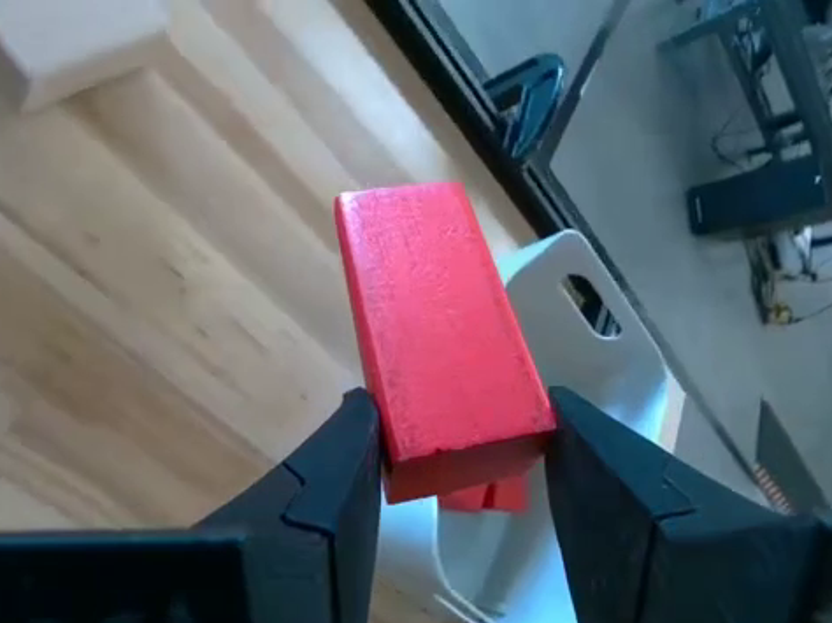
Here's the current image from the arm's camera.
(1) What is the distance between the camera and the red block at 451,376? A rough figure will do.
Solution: approximately 10 cm
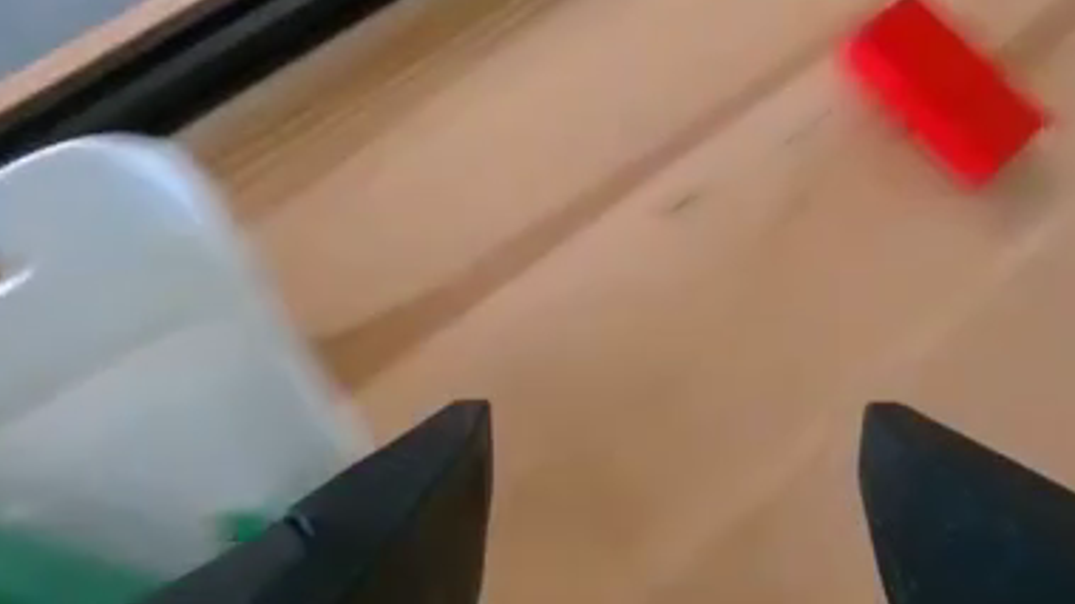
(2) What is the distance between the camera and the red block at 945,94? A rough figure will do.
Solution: approximately 27 cm
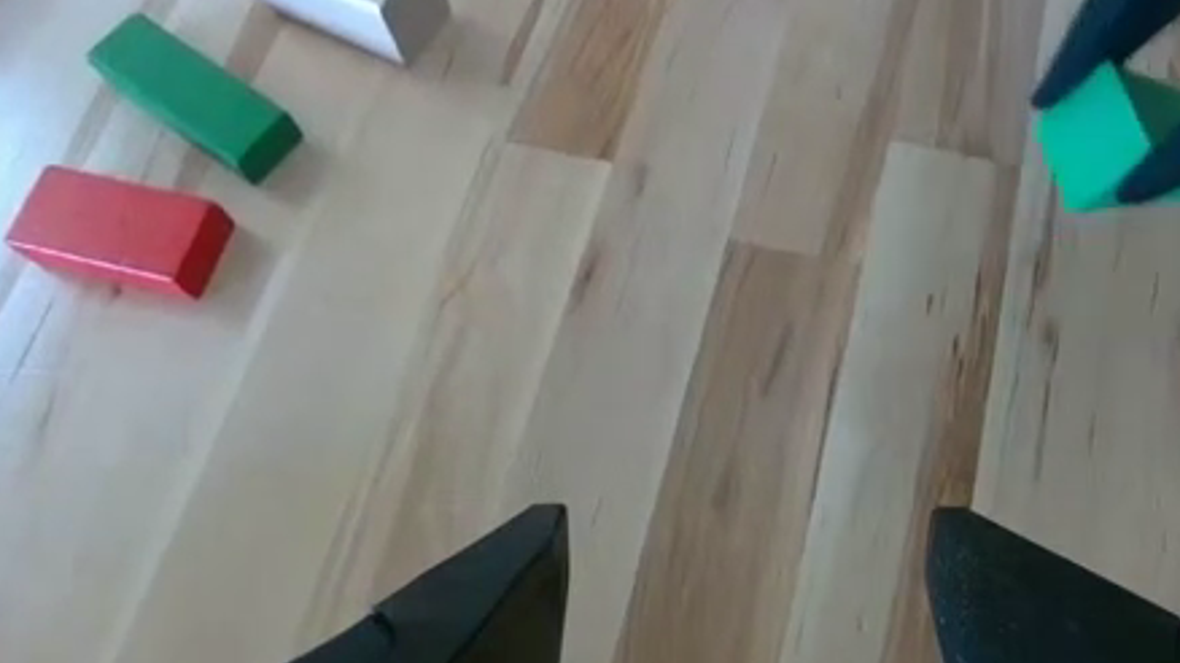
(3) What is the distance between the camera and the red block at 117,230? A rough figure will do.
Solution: approximately 27 cm
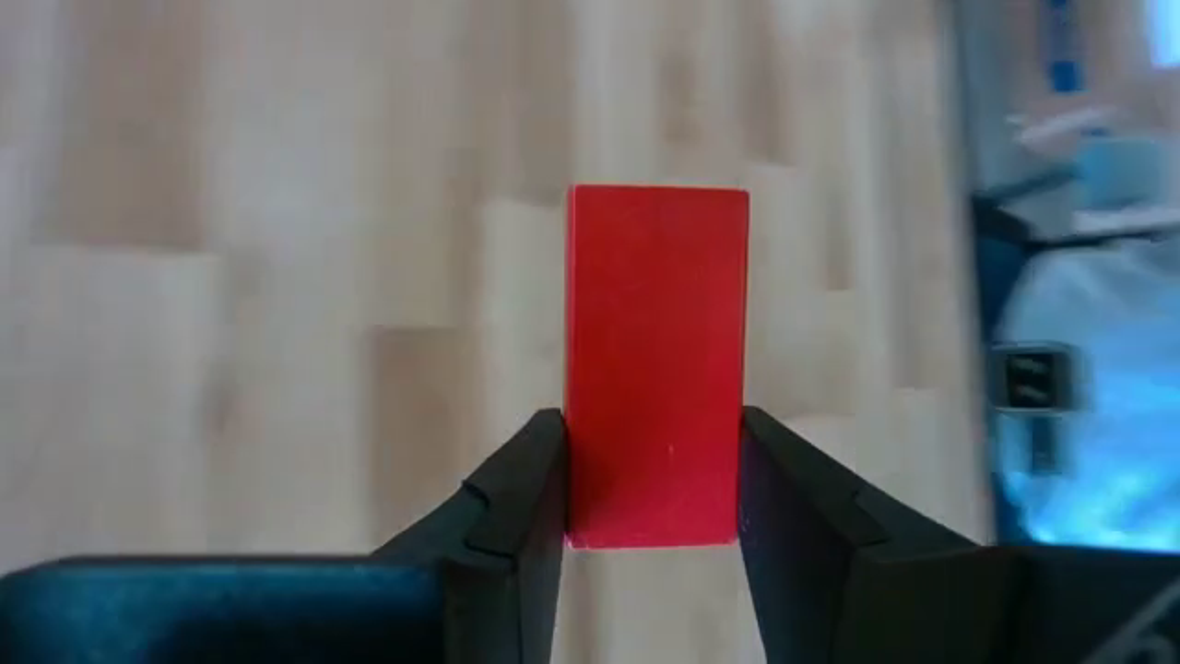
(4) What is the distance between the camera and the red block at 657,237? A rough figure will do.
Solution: approximately 9 cm
